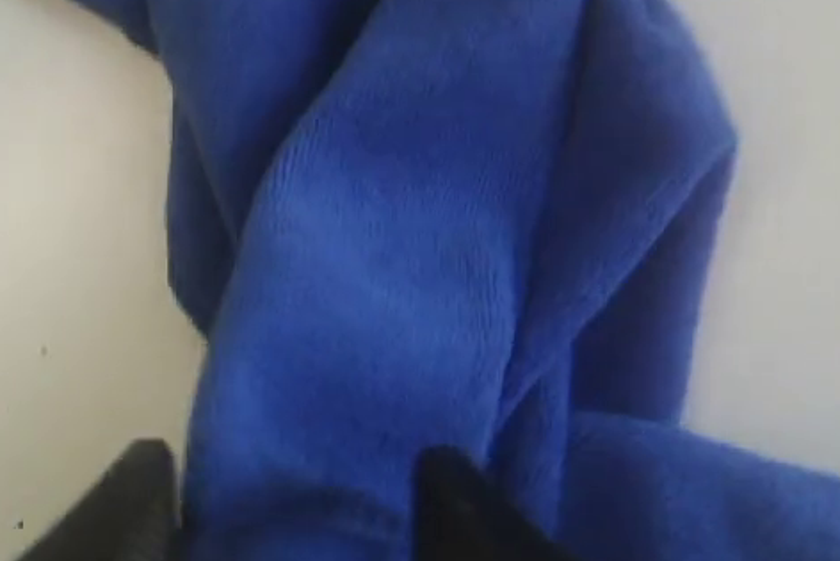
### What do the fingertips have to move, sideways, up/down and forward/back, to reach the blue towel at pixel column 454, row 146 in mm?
right by 32 / up by 37 / forward by 61

